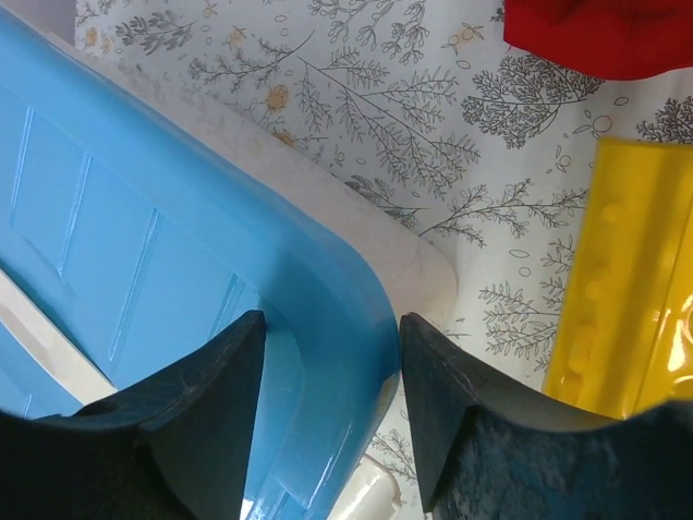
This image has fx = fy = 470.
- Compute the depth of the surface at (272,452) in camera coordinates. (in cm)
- 15.3 cm
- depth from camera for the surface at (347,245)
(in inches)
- 5.9 in
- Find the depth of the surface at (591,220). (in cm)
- 25.7 cm
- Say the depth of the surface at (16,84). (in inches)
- 7.4 in
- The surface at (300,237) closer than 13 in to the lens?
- Yes
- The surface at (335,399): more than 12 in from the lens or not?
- No
